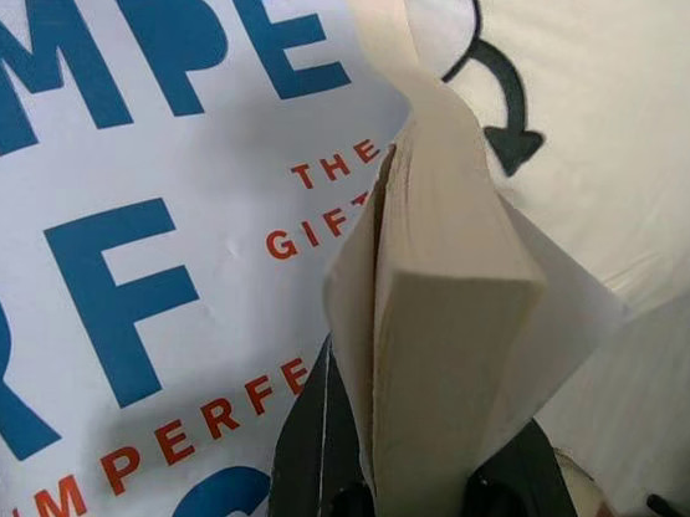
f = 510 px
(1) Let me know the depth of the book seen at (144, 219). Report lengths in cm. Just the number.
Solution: 11.8
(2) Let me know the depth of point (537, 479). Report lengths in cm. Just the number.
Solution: 6.4
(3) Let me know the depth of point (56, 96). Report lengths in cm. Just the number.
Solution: 12.3
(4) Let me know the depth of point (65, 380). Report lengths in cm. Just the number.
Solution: 10.5
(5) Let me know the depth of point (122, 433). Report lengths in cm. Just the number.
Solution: 10.3
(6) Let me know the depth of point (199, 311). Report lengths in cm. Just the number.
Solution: 11.3
